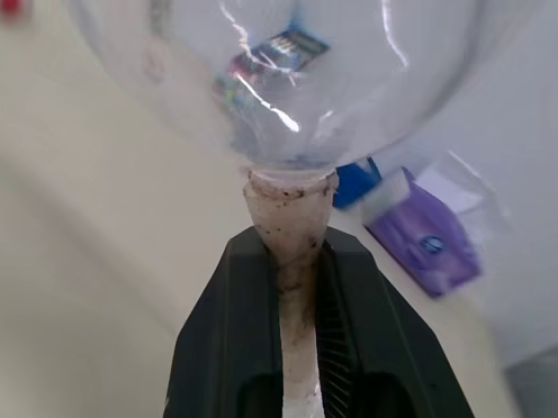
Give me the range from the camera to the point at <325, 283>.
Approx. 8.1 cm.

Answer this for the image: the point at <276, 267> closer to the camera than the point at <51, 200>? Return a boolean.
True

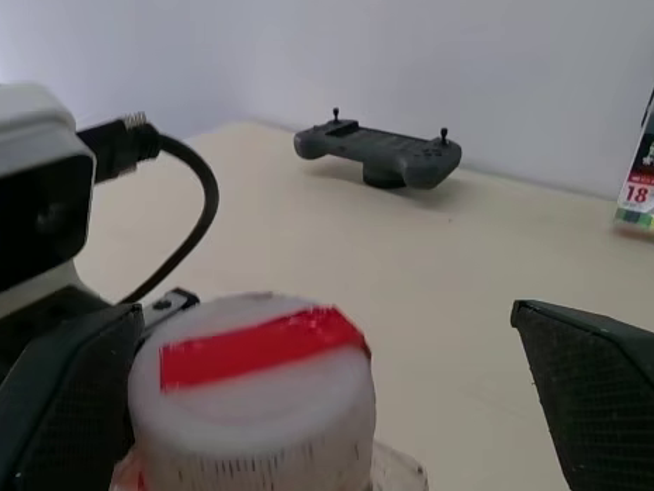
Give me the range from the camera to the point at <587, 322>.
Approx. 8.7 cm.

Answer this for the image: the point at <49, 466> closer to the camera than the point at <438, 214>? Return a boolean.
True

